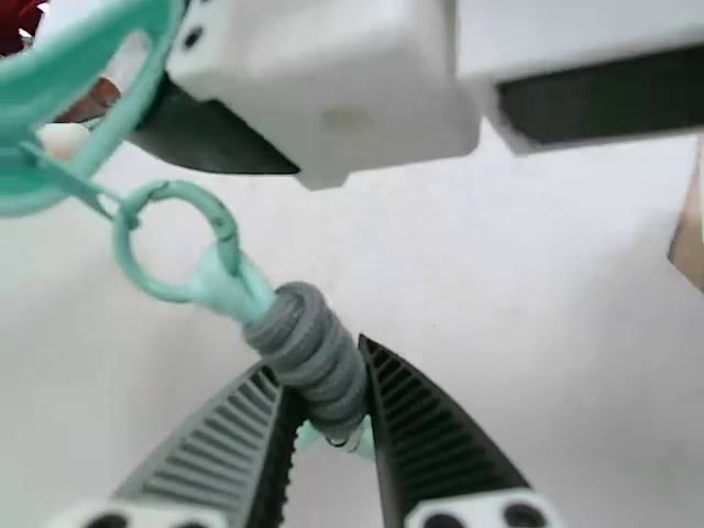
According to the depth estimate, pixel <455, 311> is 261 mm from the camera.
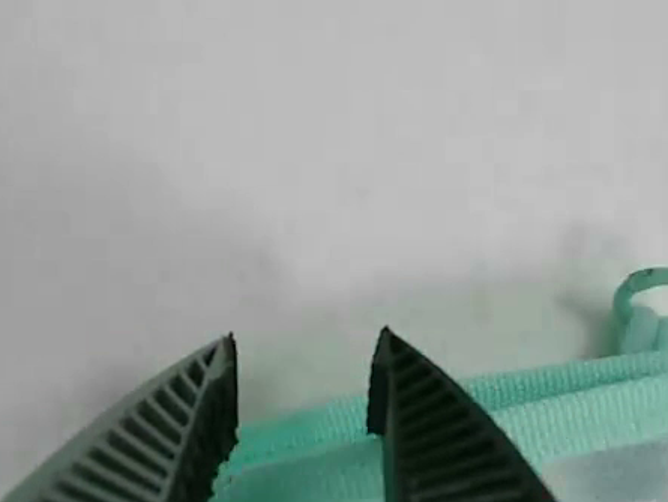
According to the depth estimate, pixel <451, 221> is 174 mm from the camera.
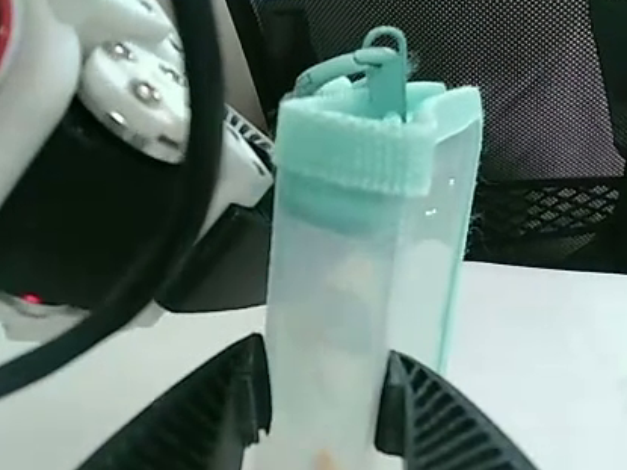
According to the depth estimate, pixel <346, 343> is 135 mm from the camera.
